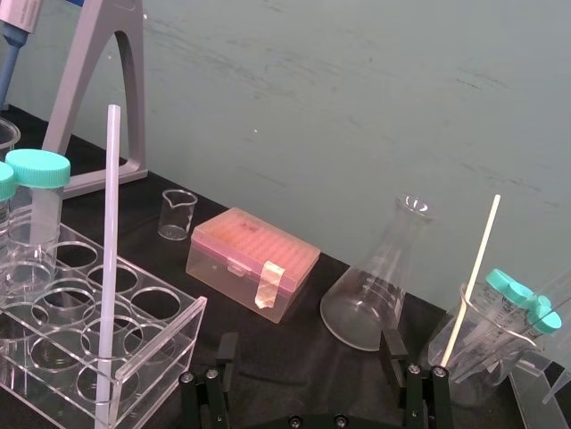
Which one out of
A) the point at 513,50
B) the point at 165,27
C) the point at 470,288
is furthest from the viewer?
the point at 165,27

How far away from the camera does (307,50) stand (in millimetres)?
665

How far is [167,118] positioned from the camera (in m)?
0.82

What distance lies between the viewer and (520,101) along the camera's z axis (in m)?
0.57

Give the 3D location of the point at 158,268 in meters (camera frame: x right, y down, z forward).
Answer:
(-0.134, 0.050, 0.360)

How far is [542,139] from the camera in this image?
58.2cm

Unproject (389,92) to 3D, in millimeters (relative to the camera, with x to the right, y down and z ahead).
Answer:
(183, -233, 639)

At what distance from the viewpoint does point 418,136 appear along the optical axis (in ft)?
2.12

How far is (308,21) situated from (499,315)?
0.59 m

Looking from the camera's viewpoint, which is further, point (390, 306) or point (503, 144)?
point (503, 144)

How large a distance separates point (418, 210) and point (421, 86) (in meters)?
0.40

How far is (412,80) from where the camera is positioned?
0.62m

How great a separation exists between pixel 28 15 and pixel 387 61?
52.2 centimetres

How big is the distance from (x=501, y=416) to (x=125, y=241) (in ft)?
1.36

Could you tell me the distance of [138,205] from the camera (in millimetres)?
453

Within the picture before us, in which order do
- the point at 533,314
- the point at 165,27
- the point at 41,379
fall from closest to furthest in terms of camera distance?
the point at 41,379 < the point at 533,314 < the point at 165,27

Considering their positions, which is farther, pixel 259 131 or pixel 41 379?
pixel 259 131

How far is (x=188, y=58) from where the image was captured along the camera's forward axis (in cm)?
75.1

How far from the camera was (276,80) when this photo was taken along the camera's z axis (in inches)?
27.68

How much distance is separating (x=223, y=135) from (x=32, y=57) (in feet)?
1.86

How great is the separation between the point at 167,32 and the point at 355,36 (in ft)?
1.33

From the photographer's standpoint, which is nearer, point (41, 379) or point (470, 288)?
point (41, 379)

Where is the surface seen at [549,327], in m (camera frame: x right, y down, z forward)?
(0.208, 0.086, 0.278)
